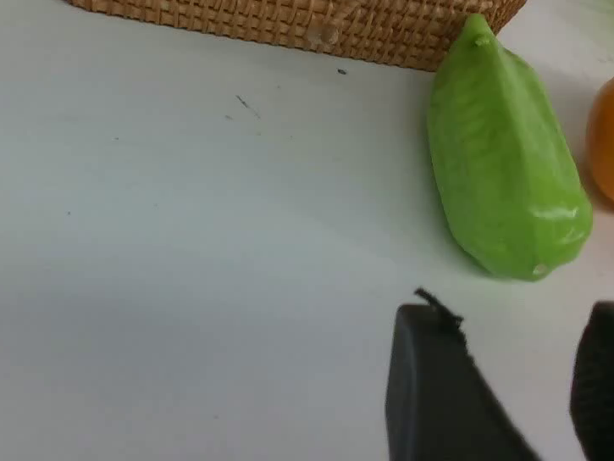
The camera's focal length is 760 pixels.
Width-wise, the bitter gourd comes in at five centimetres.
